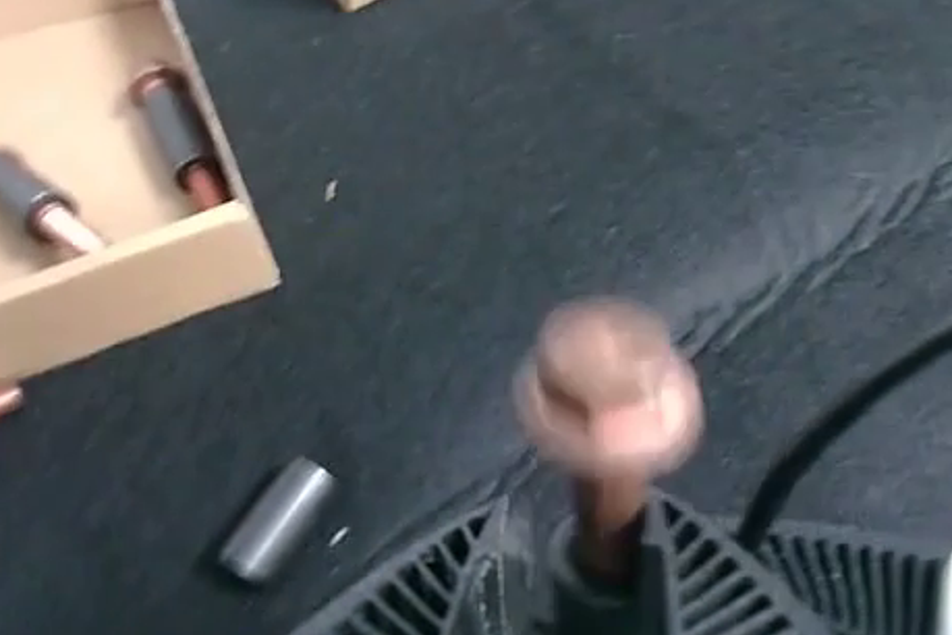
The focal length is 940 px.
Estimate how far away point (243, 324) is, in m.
0.281
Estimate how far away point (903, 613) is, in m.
0.136
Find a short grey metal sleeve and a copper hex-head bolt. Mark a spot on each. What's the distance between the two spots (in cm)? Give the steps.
Short grey metal sleeve: pixel (268, 534), depth: about 24.8 cm
Copper hex-head bolt: pixel (3, 181), depth: about 27.0 cm
Gap across the image: about 12.8 cm
Depth gap = 27.0 - 24.8 = 2.2 cm
Straight-line distance = sqrt(gap across the image^2 + depth gap^2) = sqrt(12.8^2 + 2.2^2) = 13.0 cm
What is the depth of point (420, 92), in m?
0.323
